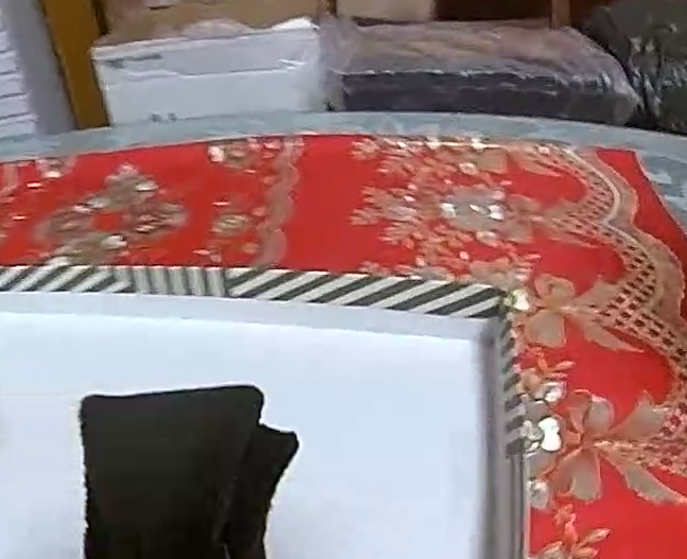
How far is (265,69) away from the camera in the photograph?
67.1 centimetres

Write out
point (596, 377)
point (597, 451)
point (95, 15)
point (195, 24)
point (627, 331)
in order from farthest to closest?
point (95, 15), point (195, 24), point (627, 331), point (596, 377), point (597, 451)

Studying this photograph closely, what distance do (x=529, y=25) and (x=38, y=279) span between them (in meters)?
0.78

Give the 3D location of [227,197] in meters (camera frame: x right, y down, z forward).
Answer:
(-0.086, -0.063, 0.490)

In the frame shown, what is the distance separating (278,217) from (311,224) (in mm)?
26

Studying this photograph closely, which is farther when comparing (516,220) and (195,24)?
(195,24)

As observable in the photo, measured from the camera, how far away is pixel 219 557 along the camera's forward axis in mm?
98

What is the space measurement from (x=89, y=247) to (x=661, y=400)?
15.21 inches

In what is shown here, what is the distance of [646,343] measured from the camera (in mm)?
348

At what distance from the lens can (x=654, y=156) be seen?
562mm

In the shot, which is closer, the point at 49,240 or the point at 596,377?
the point at 596,377

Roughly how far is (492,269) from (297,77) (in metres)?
0.36

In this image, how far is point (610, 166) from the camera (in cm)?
52.1

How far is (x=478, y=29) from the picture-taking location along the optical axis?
780 mm

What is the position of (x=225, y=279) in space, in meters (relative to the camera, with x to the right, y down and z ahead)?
(-0.063, 0.000, 0.344)

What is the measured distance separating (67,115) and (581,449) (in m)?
1.25

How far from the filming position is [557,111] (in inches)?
25.43

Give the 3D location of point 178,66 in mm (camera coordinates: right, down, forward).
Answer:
(-167, -239, 675)

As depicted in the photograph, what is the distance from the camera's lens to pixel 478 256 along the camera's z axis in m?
0.42

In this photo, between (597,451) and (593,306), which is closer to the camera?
(597,451)

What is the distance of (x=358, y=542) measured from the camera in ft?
0.81

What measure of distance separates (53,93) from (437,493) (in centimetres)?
121.8

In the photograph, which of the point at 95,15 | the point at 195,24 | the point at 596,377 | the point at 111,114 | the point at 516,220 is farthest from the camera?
the point at 95,15
